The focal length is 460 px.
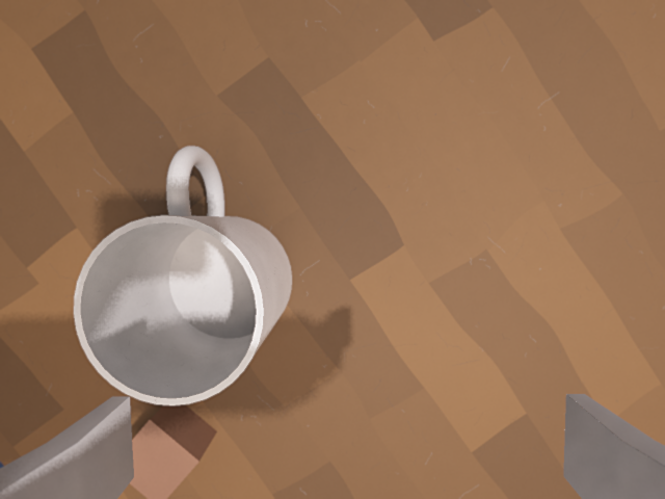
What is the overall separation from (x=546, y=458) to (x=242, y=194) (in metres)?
0.269

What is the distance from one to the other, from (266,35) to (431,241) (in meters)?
0.171

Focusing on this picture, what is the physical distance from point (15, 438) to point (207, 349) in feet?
0.545

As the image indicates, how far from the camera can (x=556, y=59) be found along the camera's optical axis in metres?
0.294

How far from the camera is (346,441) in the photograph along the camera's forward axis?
31.5 centimetres

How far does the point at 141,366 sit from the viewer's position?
0.228m

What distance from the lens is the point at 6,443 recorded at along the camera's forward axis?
0.322m

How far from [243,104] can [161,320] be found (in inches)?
5.76

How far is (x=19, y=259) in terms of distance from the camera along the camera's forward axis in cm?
31.3

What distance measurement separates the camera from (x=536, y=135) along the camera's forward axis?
297 millimetres

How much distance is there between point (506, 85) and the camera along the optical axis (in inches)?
11.64

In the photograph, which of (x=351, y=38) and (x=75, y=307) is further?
(x=351, y=38)

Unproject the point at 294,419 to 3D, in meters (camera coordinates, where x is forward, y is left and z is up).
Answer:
(0.315, 0.026, -0.116)

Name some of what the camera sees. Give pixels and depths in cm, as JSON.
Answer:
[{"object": "block", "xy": [168, 450], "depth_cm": 27.8}, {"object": "mug", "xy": [181, 294], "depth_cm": 30.7}]

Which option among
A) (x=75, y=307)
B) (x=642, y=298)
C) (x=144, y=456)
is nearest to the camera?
(x=75, y=307)

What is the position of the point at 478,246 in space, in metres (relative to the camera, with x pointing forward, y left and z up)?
(0.303, -0.096, 0.002)

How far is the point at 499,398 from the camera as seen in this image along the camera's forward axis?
1.016 ft

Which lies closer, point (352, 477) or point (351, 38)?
point (351, 38)
